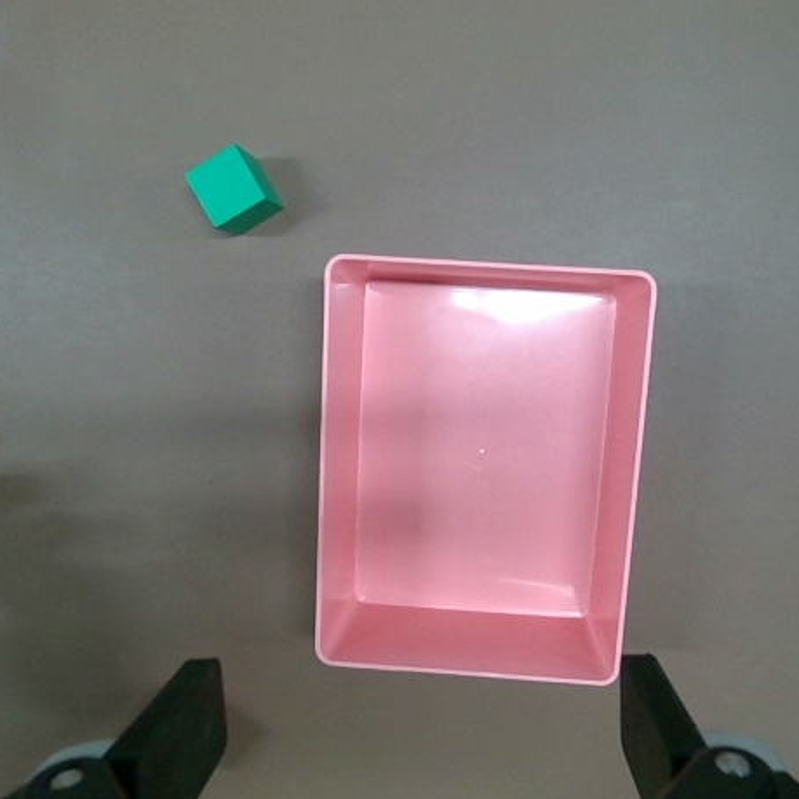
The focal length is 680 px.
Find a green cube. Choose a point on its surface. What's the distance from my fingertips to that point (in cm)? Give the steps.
Where the fingertips would meet: pixel (423, 665), depth: about 16.4 cm
Green cube: pixel (232, 190), depth: about 54.2 cm
Forward = object depth - fingertip depth = 54.2 - 16.4 = 37.8 cm
Right of the fingertips: about -17.9 cm
Down from the fingertips: about -24.5 cm
Straight-line distance = sqrt(forward^2 + right^2 + down^2) = sqrt(37.8^2 + (-17.9)^2 + (-24.5)^2) = 48.5 cm
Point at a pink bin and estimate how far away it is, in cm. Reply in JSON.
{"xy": [481, 472], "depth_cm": 61.5}
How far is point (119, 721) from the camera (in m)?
0.67
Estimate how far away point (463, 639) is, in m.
0.58
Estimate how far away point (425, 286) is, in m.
0.59
